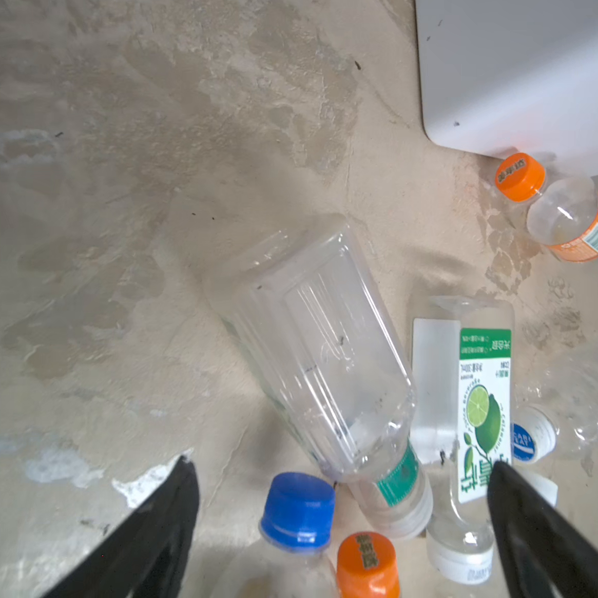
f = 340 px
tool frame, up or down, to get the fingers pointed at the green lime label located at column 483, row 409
down
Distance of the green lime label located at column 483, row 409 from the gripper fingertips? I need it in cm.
15.2 centimeters
